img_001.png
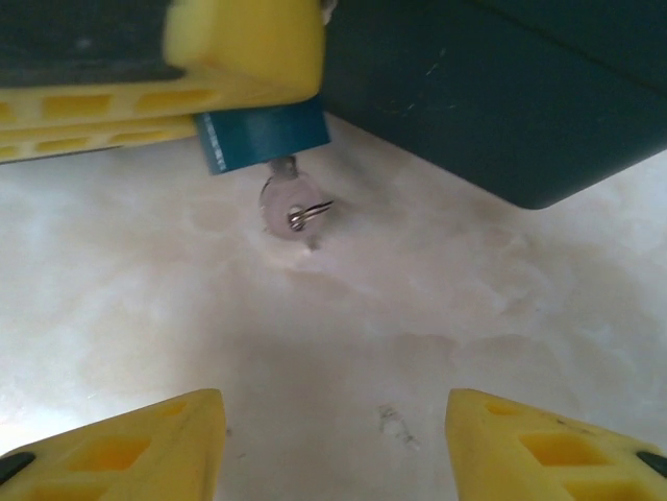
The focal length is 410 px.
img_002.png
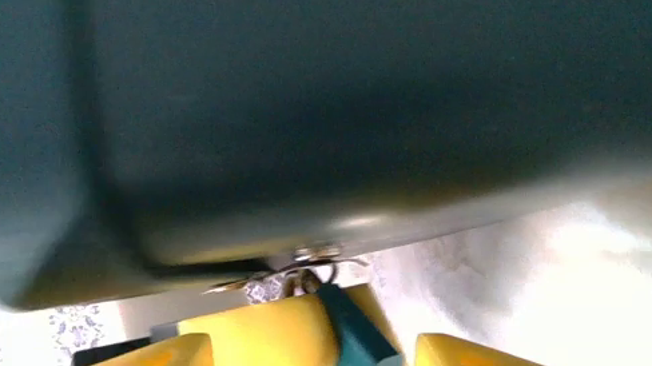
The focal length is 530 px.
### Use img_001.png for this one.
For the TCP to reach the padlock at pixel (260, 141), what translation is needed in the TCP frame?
You'd move 13 mm to the left, 59 mm up and 3 mm forward.

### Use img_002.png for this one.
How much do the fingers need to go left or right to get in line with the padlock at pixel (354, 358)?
Approximately 8 mm to the right.

